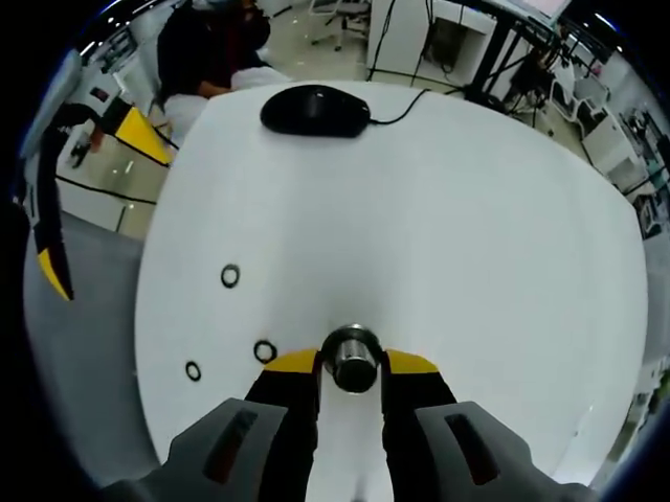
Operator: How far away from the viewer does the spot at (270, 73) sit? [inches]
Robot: about 23.5 in
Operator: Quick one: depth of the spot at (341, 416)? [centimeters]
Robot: about 13.4 cm
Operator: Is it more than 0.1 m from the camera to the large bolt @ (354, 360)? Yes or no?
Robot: no
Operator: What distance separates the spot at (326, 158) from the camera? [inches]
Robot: about 7.3 in
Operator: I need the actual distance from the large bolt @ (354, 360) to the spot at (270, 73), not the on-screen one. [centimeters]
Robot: about 93.8 cm
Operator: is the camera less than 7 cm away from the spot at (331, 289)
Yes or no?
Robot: no
